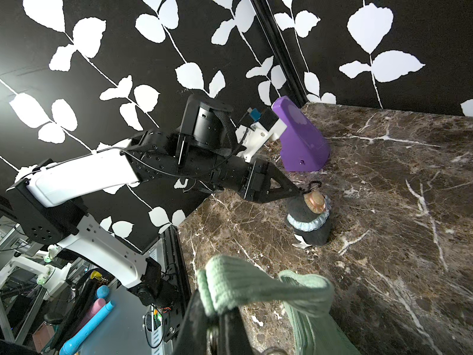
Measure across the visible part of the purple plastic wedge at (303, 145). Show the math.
Actual size ≈ 16.2 cm
Edge pixels: (297, 107), (308, 171)
Size in pixels = sqrt((308 - 297)^2 + (171 - 107)^2) = 65 px
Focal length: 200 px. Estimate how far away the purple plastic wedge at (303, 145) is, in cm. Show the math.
Distance from the camera = focal length * actual size / size in pixels = 200 * 16.2 / 65 = 49.8 cm
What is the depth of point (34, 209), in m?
0.312
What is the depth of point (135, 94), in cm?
65.1
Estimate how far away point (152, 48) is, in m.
0.618
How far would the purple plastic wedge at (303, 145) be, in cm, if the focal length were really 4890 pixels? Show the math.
Distance from the camera = focal length * actual size / size in pixels = 4890 * 16.2 / 65 = 1218.7 cm
